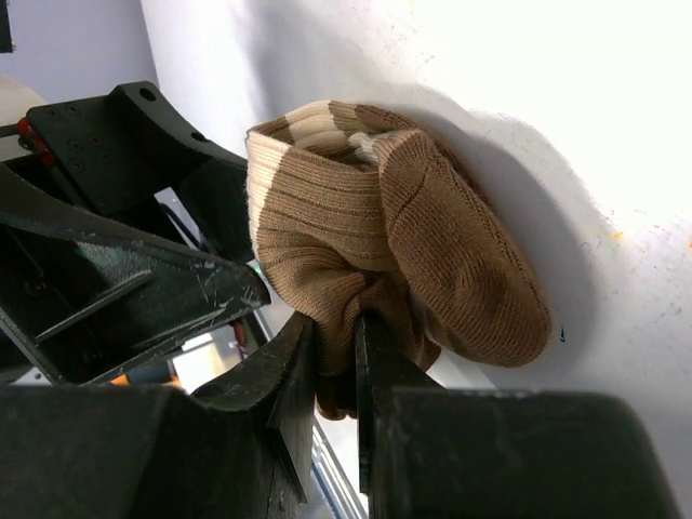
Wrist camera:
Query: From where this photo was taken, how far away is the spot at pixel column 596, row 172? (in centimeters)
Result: Maybe 8.1 cm.
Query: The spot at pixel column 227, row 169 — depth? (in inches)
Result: The camera is 7.4 in from the spot at pixel column 227, row 169.
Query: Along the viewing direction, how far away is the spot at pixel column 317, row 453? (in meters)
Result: The depth is 0.379 m.
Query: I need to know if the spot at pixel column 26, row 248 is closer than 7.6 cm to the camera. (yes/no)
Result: no
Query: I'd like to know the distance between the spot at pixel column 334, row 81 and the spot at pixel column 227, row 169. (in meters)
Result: About 0.065 m.
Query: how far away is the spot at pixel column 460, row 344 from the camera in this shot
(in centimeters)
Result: Somewhere near 10.8 cm.
